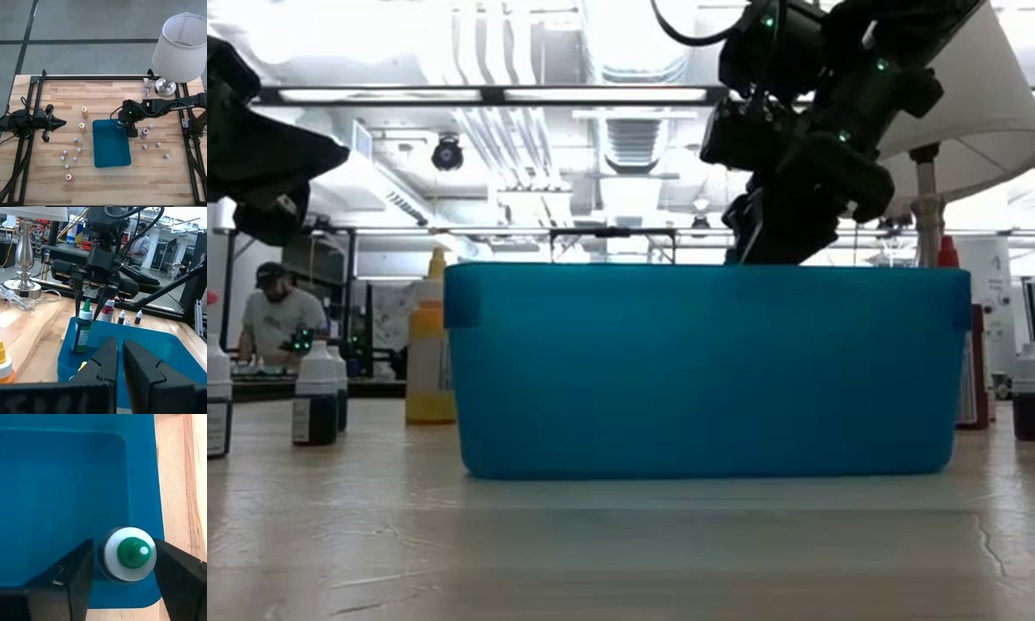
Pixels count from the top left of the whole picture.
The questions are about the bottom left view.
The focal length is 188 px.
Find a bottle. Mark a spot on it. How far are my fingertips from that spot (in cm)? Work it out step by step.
Where the fingertips would meet: pixel (127, 548), depth ~ 10.9 cm
Bottle: pixel (128, 553), depth ~ 8.7 cm
Ahead = object depth - fingertip depth = 8.7 - 10.9 = -2.2 cm
Right of the fingertips ~ -0.1 cm
Down from the fingertips ~ -0.1 cm
Straight-line distance = sqrt(ahead**2 + right**2 + down**2) = sqrt((-2.2)**2 + (-0.1)**2 + (-0.1)**2) = 2.2 cm
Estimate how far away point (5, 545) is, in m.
0.181
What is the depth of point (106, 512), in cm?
19.7
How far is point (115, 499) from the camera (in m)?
0.200
